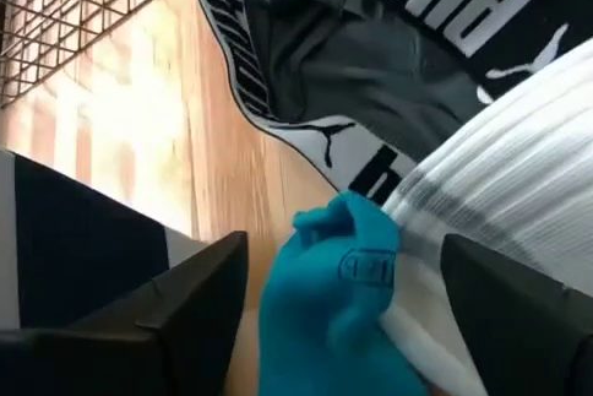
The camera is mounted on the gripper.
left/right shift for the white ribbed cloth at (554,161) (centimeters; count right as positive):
5.4
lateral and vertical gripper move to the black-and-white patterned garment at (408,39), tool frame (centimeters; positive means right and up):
[2.5, 5.7]
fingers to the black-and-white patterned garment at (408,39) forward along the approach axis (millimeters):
58
